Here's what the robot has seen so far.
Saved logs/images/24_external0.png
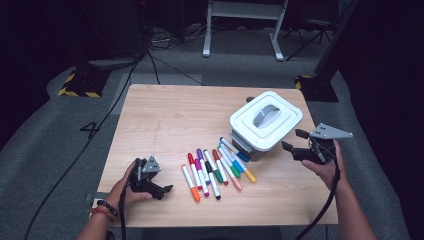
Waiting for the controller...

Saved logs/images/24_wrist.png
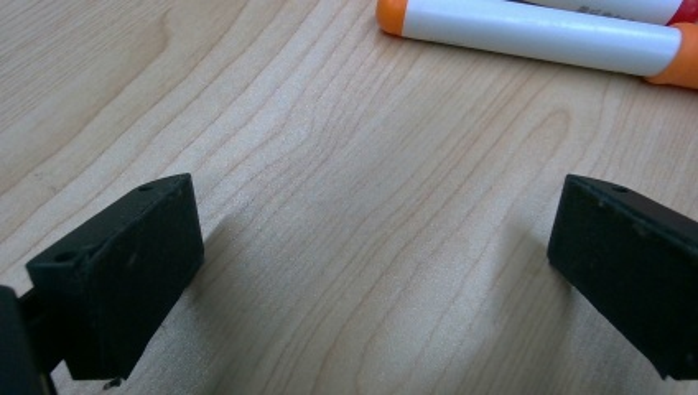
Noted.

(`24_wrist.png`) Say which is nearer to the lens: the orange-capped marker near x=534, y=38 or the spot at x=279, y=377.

Should be the spot at x=279, y=377.

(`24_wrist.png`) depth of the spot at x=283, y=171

It's about 4.1 in away.

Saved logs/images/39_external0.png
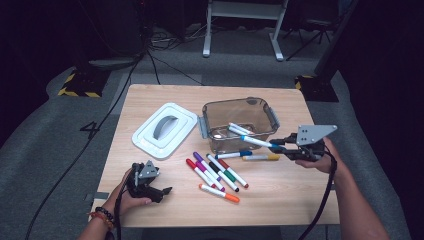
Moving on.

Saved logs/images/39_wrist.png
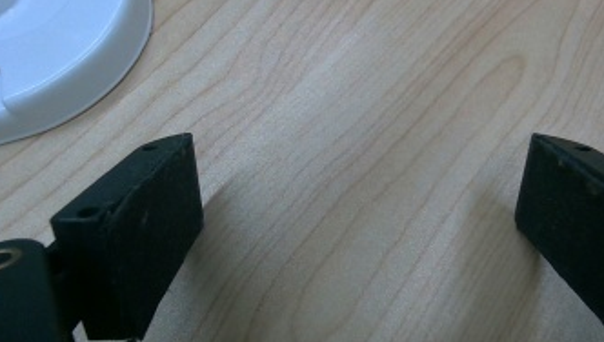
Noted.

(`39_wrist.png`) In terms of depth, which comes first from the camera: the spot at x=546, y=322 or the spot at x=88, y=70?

The spot at x=546, y=322 is in front.

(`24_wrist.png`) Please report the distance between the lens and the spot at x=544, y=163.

Depth: 4.1 in.

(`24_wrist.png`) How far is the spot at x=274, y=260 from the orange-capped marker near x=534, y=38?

4.1 in

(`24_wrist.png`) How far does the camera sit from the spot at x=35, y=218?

Depth: 3.8 in.

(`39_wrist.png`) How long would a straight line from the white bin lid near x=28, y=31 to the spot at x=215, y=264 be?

Just about 3.3 in.

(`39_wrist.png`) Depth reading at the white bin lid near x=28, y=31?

4.5 in.

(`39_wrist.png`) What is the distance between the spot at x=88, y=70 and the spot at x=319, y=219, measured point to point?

Somewhere around 2.9 in.

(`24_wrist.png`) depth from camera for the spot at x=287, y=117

Maybe 4.4 in.

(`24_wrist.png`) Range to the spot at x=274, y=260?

3.7 in, roughly.

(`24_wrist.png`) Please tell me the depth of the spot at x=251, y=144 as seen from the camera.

The depth is 4.2 in.

